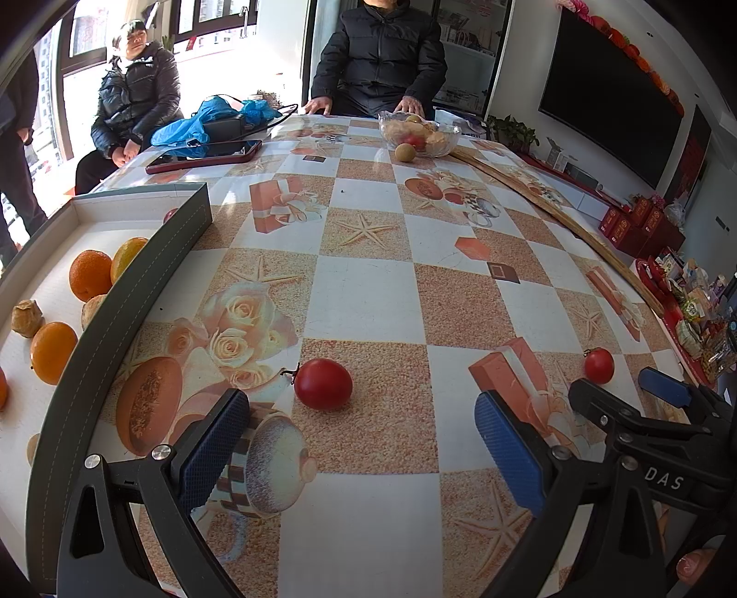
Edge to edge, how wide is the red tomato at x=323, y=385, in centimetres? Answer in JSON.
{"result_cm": 2.3}
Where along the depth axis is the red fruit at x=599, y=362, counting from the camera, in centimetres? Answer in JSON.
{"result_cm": 13.0}
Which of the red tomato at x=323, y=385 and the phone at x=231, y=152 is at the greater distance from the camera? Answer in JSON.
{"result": "phone"}
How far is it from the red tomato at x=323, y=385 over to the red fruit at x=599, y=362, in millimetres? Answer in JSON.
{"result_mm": 167}
